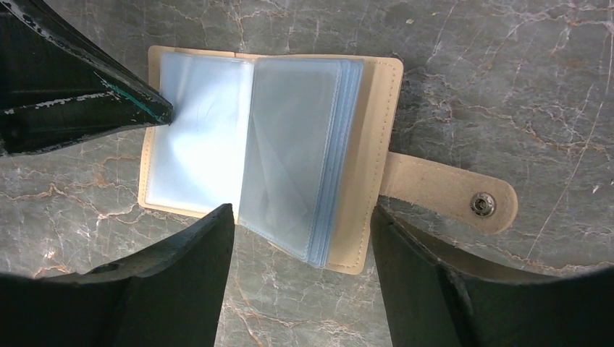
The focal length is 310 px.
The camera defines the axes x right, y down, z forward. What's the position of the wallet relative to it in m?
(-0.018, -0.016, 0.170)
